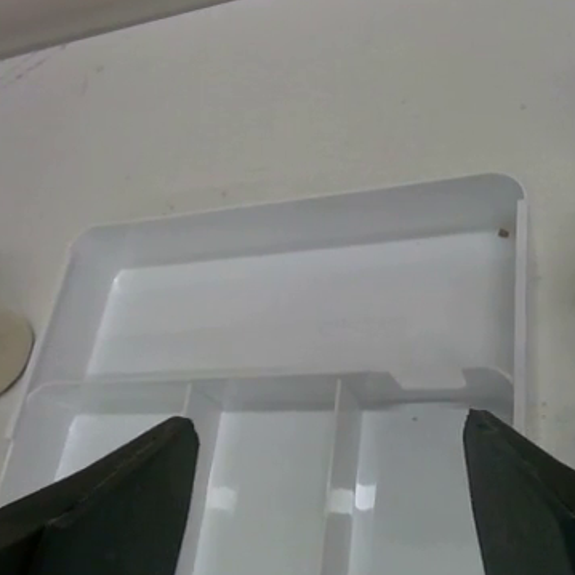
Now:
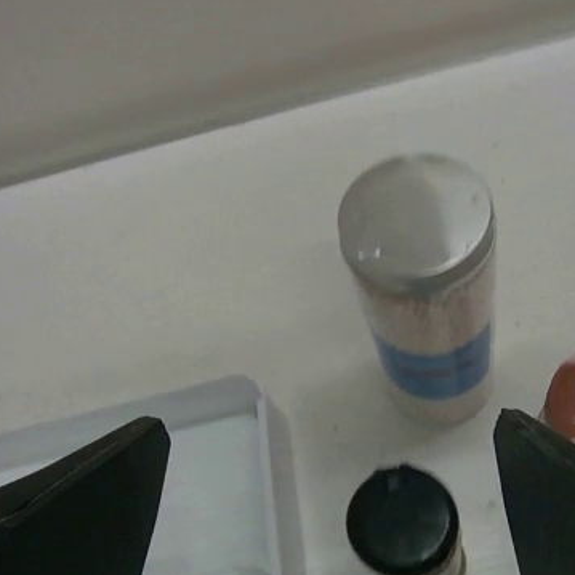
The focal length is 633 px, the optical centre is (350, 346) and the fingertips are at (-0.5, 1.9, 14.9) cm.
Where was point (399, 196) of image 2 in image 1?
out of view
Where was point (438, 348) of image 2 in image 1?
out of view
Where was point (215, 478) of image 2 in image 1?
[445, 292]
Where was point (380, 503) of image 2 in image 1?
out of view
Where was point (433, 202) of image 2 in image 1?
out of view
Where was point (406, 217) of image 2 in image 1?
out of view
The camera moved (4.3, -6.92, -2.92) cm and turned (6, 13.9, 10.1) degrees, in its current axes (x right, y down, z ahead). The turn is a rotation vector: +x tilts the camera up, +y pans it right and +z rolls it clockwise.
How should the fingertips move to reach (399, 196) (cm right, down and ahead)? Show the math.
Same point in image 1: out of view, so can't triangulate
Estimated depth ≈ 23.4 cm
Right of the camera = (x - centre x) × depth / focal length = (399 - 350) × 23.4 / 633 = 1.8 cm
Down from the camera = (y - centre y) × depth / focal length = (196 - 346) × 23.4 / 633 = -5.5 cm
Offset = (right, down, depth) - fingertips = (1.8, -5.5, 23.4) - (-0.5, 1.9, 14.9) = (2.3, -7.4, 8.5) cm
Is that point where the fingertips would close? no
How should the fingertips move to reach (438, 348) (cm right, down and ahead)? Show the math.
Same point in image 1: out of view, so can't triangulate
Estimated depth ≈ 26.6 cm
Right of the camera = (x - centre x) × depth / focal length = (438 - 350) × 26.6 / 633 = 3.7 cm
Down from the camera = (y - centre y) × depth / focal length = (348 - 346) × 26.6 / 633 = 0.1 cm
Offset = (right, down, depth) - fingertips = (3.7, 0.1, 26.6) - (-0.5, 1.9, 14.9) = (4.2, -1.8, 11.7) cm
Is that point where the fingertips would close? no
